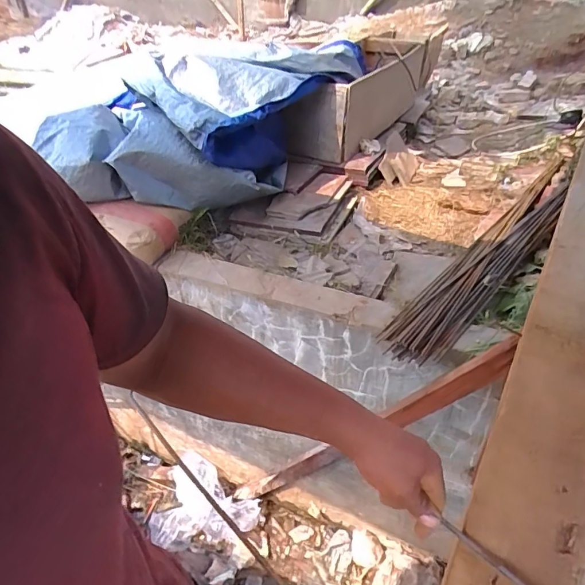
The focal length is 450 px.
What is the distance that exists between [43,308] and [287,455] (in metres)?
1.567

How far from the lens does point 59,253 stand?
0.252 meters

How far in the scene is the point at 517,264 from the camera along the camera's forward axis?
4.650 ft

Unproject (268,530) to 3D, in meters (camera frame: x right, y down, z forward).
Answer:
(-0.096, 0.962, 1.804)

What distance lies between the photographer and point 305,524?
179.3 cm

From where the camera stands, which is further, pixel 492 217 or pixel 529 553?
pixel 492 217

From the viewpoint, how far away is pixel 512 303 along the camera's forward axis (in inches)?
51.21

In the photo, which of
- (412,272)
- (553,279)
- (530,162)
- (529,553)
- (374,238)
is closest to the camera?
(529,553)

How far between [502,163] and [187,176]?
1.464 m

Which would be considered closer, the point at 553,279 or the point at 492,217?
the point at 553,279

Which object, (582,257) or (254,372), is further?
(582,257)

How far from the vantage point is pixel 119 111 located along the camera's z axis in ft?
6.160

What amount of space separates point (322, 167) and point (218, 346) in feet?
4.901

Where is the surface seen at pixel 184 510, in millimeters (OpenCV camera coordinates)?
(-433, 871, 1784)

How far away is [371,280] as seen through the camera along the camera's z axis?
1.428m

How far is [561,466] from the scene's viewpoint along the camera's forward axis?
48.7cm

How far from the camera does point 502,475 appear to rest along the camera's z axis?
486 mm

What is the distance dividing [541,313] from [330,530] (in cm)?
144.6

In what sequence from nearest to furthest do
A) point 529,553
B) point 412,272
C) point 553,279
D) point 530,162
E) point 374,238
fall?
1. point 529,553
2. point 553,279
3. point 412,272
4. point 374,238
5. point 530,162

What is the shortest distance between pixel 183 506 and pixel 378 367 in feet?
3.492

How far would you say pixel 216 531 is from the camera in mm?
1773

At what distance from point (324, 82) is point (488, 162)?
3.018 feet

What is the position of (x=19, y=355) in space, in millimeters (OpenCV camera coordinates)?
(-130, 30, 212)
